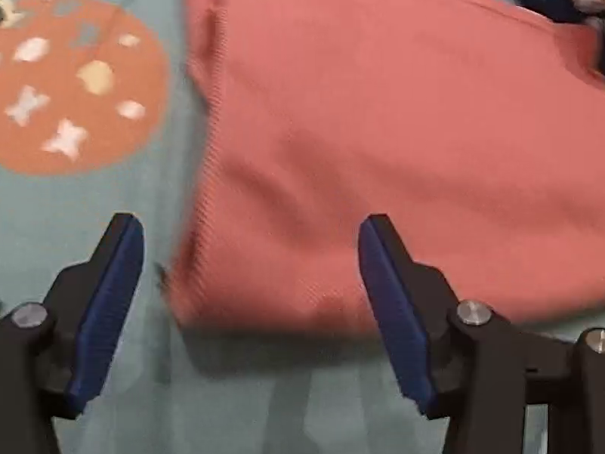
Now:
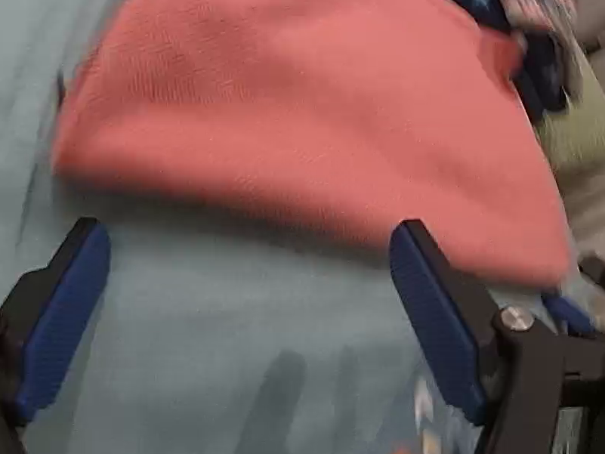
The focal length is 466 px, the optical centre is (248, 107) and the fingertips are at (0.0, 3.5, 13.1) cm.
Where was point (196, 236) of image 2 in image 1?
[332, 372]
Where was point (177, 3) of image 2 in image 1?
[255, 146]
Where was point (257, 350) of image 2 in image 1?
out of view
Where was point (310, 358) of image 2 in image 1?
out of view
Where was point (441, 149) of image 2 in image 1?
[544, 184]
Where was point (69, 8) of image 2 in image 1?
[148, 193]
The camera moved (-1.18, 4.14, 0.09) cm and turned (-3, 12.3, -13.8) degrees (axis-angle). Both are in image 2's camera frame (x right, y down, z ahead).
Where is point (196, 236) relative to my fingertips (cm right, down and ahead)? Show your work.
Same point in image 1: (332, 372)
Lens distortion: too large to triangulate
Estimated depth ≈ 12.9 cm
Right of the camera = (x - centre x) · depth / focal length = (196 - 248) · 12.9 / 466 = -1.4 cm
Down from the camera = (y - centre y) · depth / focal length = (236 - 107) · 12.9 / 466 = 3.6 cm
Offset = (right, down, depth) - fingertips = (-1.4, 3.6, 12.9) - (0.0, 3.5, 13.1) = (-1.4, 0.1, -0.2) cm
If I closed now, would that point be between the fingertips? yes
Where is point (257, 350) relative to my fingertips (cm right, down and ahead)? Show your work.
Same point in image 1: out of view, so can't triangulate
Estimated depth ≈ 11.9 cm
Right of the camera ≈ 0.2 cm
Down from the camera ≈ 6.9 cm
Offset = (right, down, depth) - fingertips = (0.2, 6.9, 11.9) - (0.0, 3.5, 13.1) = (0.2, 3.4, -1.2) cm
If I closed now, would that point be between the fingertips? no
